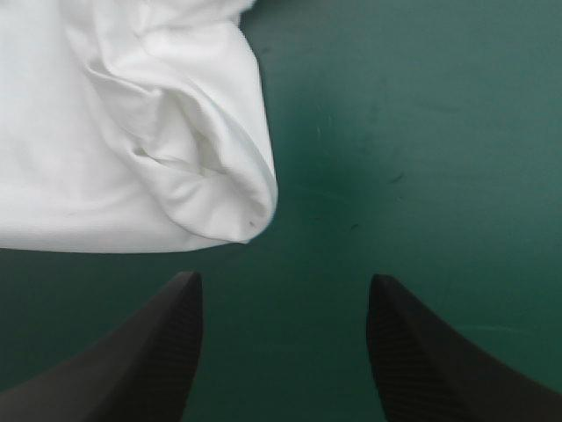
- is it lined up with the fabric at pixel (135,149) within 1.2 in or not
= No
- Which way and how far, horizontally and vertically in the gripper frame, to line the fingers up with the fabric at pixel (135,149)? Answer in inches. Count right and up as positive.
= (-2.5, 0.9)
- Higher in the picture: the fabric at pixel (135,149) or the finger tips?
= The fabric at pixel (135,149)
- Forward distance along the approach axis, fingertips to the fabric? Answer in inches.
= 3.2
